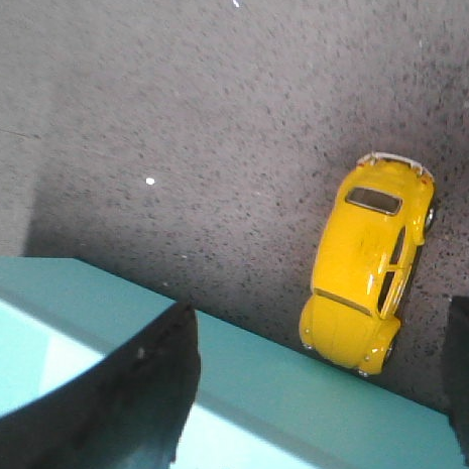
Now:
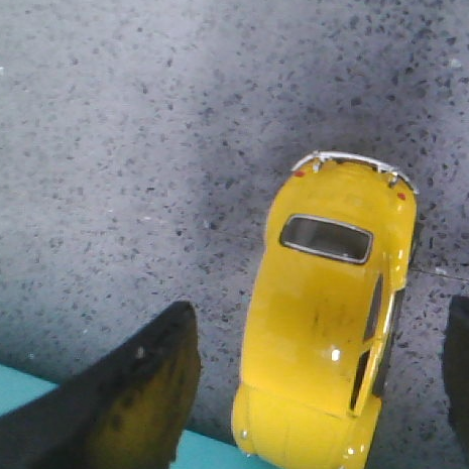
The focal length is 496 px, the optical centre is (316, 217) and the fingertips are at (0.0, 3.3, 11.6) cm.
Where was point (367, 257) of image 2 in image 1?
[396, 212]
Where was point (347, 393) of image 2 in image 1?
[376, 296]
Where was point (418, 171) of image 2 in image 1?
[438, 171]
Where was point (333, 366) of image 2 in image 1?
[368, 275]
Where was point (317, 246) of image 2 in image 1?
[366, 203]
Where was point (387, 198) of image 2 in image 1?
[415, 182]
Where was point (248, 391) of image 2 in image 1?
[313, 299]
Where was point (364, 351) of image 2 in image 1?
[389, 270]
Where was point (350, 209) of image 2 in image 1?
[390, 185]
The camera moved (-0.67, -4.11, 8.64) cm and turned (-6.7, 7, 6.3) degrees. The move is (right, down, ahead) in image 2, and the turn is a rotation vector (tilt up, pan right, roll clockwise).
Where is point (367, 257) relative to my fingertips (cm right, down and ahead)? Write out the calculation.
Same point in image 1: (396, 212)
Lens distortion: small
Without the rotation = (396, 212) rotated by (6.7, -7, -6.3) degrees = (331, 149)
Parallax in y = 149 - 257 = -108 px
Pixels from centre = 149 - 217 = -68 px
Depth = (focal length * move down - pixels from centre * move ahead) / parallax = (496 * (-4.11) - (-68) * 8.64) / (-108) = (-2038.56 - (-587.52)) / (-108) = -1451.04 / (-108) = 13.4 cm
Right of the camera = (x - centre x) * depth / focal length = (367 - 316) * 13.4 / 496 = 1.4 cm
Down from the camera = (y - centre y) * depth / focal length = (257 - 217) * 13.4 / 496 = 1.1 cm
Offset = (right, down, depth) - fingertips = (1.4, 1.1, 13.4) - (0.0, 3.3, 11.6) = (1.4, -2.2, 1.8) cm
Is that point where the fingertips would close? no
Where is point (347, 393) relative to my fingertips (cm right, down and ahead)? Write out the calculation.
Same point in image 1: (376, 296)
Lens distortion: small
Without the rotation = (376, 296) rotated by (6.7, -7, -6.3) degrees = (320, 233)
Parallax in y = 233 - 393 = -160 px
Pixels from centre = 233 - 217 = 16 px
Depth = (focal length * move down - pixels from centre * move ahead) / parallax = (496 * (-4.11) - 16 * 8.64) / (-160) = (-2038.56 - 138.24) / (-160) = -2176.8 / (-160) = 13.6 cm
Right of the camera = (x - centre x) * depth / focal length = (347 - 316) * 13.6 / 496 = 0.8 cm
Down from the camera = (y - centre y) * depth / focal length = (393 - 217) * 13.6 / 496 = 4.8 cm
Offset = (right, down, depth) - fingertips = (0.8, 4.8, 13.6) - (0.0, 3.3, 11.6) = (0.8, 1.5, 2.0) cm
Is that point where the fingertips would close? no
